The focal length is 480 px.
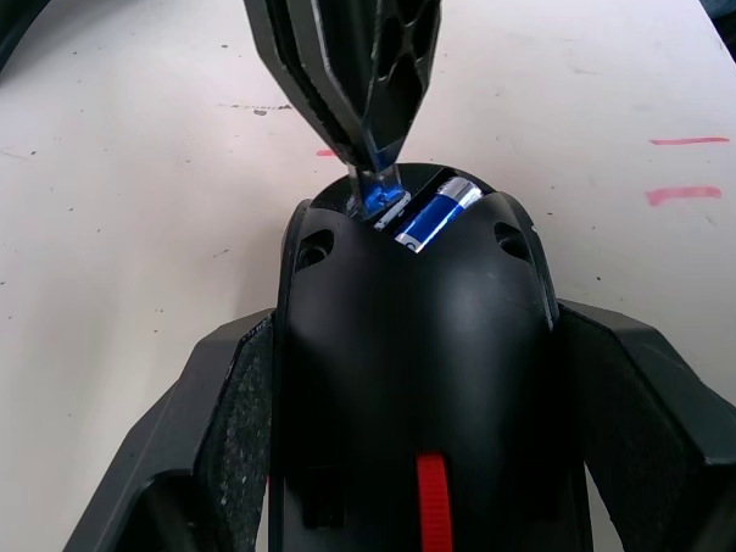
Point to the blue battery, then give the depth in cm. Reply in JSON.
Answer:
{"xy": [436, 210], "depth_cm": 9.9}

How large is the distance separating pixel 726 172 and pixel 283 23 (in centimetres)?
13.9

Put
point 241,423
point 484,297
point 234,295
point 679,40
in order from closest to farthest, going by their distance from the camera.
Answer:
point 241,423, point 484,297, point 234,295, point 679,40

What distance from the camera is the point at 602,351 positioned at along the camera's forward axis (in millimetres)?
74

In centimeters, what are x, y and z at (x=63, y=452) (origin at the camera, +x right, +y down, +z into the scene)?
(-6.8, 4.0, 10.8)

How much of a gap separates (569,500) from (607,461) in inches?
0.40

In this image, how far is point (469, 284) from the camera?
3.52 inches

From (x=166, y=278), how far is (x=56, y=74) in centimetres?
11.0

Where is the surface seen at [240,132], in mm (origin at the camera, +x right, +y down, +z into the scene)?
(-41, -47, 156)

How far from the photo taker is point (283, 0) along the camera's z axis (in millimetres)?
69

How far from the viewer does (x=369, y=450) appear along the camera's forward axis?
0.077m

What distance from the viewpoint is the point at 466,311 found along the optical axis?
0.284ft

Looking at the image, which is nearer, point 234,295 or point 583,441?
point 583,441

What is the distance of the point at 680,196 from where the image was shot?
138 millimetres

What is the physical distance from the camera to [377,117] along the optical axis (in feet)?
0.286

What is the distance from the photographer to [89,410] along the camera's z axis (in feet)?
0.370

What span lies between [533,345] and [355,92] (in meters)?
0.053

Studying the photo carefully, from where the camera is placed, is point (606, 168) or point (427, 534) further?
point (606, 168)
